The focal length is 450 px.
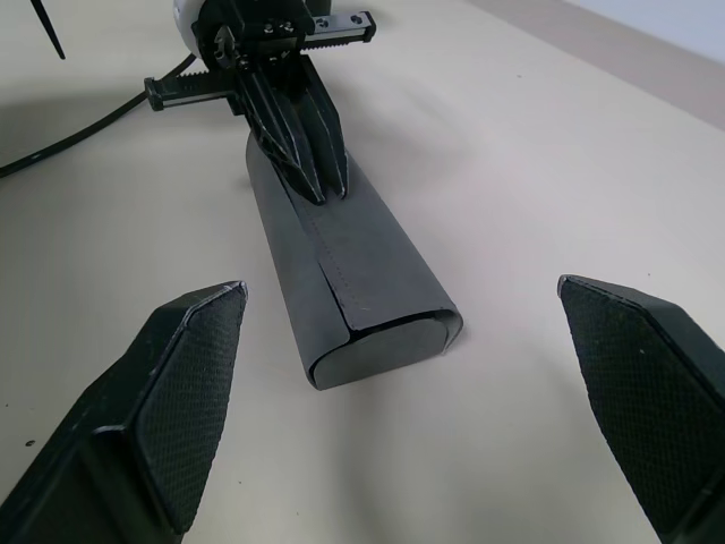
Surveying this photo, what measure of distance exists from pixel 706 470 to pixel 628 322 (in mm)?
25

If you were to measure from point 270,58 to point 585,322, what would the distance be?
20.6 cm

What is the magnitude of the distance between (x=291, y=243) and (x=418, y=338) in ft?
0.236

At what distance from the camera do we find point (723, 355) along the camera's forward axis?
64 millimetres

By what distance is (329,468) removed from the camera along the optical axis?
16.1 cm

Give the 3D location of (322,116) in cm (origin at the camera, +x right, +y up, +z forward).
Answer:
(-1.7, 8.0, 22.9)

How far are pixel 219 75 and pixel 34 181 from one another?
139 millimetres

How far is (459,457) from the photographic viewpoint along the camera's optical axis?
166 millimetres

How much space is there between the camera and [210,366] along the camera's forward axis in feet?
0.261

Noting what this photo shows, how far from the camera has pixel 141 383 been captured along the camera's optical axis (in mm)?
61

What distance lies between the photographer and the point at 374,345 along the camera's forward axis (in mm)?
175

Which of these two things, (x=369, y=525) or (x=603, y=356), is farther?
(x=369, y=525)

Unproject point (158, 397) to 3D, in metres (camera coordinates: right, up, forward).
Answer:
(-0.027, -0.017, 0.061)

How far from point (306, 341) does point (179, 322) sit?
10.7 centimetres

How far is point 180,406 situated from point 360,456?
4.42 inches

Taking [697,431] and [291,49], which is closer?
[697,431]

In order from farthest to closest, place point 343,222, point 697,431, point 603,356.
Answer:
point 343,222 → point 603,356 → point 697,431

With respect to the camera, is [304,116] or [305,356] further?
[304,116]

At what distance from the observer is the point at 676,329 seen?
0.069 metres

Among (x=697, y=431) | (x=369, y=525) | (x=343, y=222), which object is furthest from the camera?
(x=343, y=222)

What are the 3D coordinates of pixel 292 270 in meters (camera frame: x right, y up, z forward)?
(-0.028, 0.000, 0.199)

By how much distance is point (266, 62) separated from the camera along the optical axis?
231 millimetres

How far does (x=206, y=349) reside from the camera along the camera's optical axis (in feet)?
0.257
